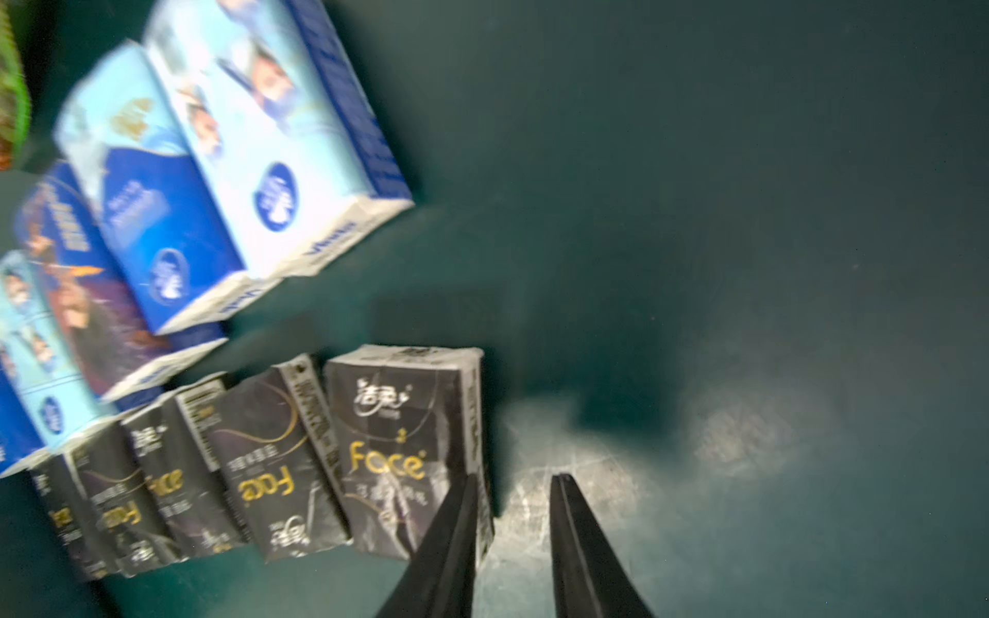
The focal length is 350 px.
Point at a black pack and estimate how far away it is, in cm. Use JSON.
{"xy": [187, 487], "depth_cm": 13.5}
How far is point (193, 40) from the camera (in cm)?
9.9
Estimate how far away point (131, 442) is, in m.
0.15
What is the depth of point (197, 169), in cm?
11.1
